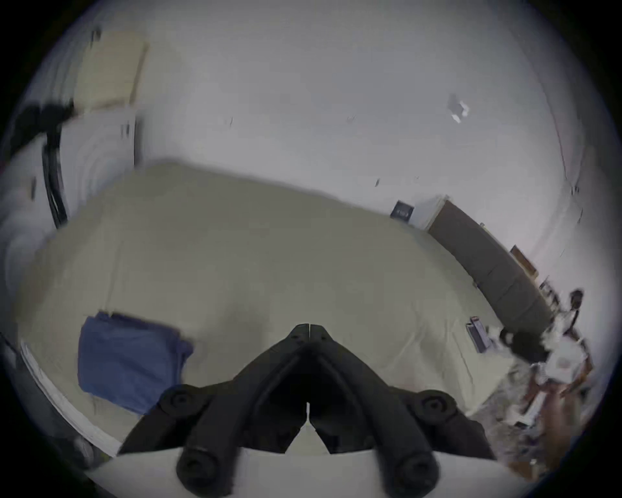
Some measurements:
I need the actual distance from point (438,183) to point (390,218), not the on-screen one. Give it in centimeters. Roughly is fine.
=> 50
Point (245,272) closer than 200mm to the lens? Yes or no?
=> no
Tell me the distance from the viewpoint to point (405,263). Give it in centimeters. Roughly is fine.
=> 77
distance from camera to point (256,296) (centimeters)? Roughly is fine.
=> 39
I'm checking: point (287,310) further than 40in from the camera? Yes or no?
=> no
